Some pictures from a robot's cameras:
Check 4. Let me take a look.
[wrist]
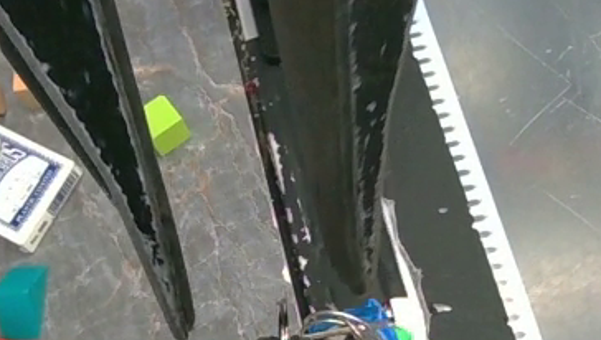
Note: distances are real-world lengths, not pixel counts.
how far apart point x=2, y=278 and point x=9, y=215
around 1.6 inches
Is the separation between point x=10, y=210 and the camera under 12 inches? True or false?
false
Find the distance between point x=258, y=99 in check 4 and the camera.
around 19.7 inches
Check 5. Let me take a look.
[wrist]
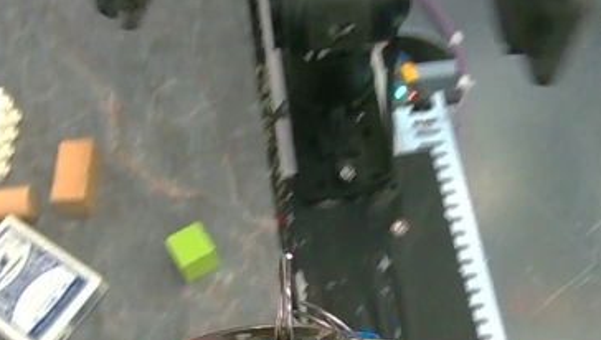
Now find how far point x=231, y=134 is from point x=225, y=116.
around 0.7 inches
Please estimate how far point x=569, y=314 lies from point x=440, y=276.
around 3.4 inches
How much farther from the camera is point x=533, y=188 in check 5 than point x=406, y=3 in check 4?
15.4 inches
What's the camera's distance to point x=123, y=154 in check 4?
around 4.5 inches
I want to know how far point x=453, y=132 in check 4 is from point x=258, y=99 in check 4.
around 5.3 inches
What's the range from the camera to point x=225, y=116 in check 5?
around 21.9 inches
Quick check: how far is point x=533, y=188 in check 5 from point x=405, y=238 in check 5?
around 4.0 inches
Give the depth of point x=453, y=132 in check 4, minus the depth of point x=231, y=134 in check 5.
-3.0 inches
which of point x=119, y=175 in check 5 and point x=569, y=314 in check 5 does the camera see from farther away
point x=119, y=175 in check 5
